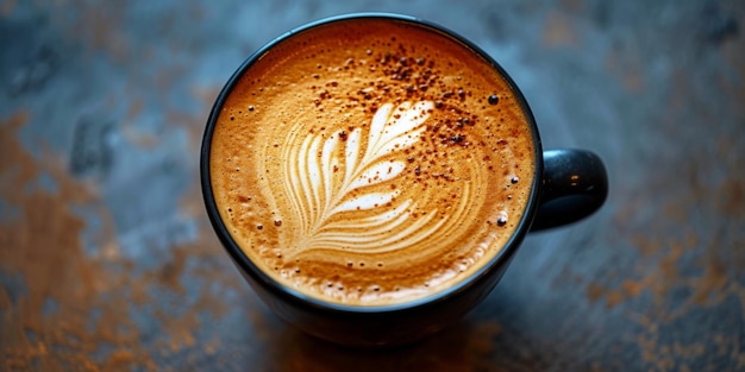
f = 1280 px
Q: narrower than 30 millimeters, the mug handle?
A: Yes
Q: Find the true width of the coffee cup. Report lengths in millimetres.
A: 96 millimeters
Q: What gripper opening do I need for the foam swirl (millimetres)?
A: 49 millimeters
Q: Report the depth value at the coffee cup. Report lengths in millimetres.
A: 373 millimeters
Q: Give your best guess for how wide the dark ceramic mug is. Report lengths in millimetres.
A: 90 millimeters
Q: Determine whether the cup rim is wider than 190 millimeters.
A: No
